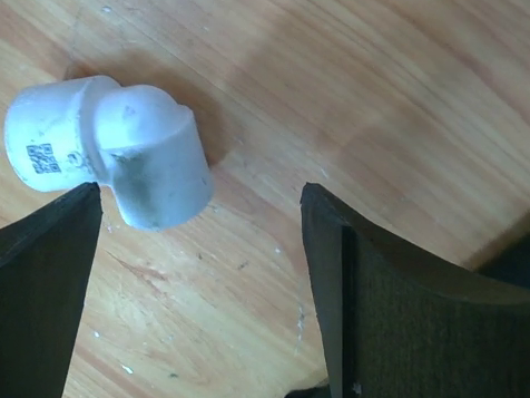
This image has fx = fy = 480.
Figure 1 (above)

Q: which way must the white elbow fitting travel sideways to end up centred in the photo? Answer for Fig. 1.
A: right
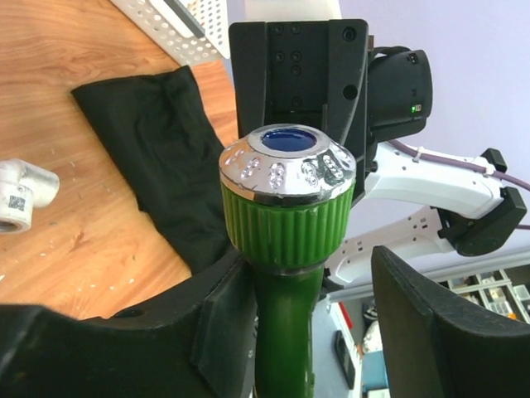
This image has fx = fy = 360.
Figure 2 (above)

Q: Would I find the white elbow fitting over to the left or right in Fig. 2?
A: left
